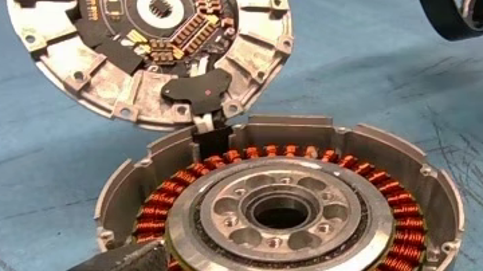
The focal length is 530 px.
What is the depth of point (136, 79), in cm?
16.7
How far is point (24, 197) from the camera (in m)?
0.193
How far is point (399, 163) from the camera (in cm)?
16.4
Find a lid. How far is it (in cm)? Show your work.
Location: (150, 11)
Opposite edges: (8, 7), (287, 7)
Apparent span = 287 − 8 = 279 px
Physical span ≈ 9.0 cm
Distance from the camera = focal length × physical span / apparent span = 530 × 9.0 / 279 = 17.1 cm
